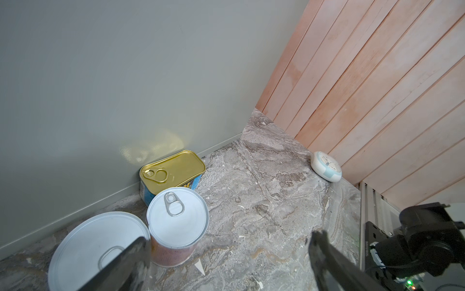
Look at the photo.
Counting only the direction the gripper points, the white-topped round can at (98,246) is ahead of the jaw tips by 3.9 cm.
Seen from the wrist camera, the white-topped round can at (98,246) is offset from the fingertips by 12.0 cm to the left.
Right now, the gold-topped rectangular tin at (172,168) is 19.0 cm from the gripper tips.
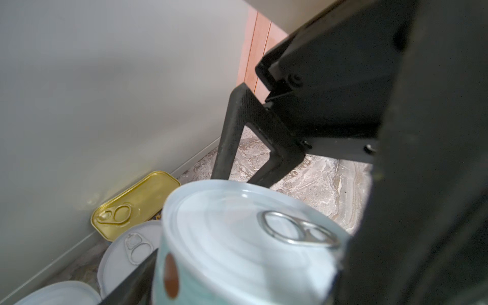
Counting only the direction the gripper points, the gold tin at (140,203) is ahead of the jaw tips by 10.9 cm.
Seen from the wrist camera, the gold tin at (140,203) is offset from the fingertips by 12.3 cm to the left.
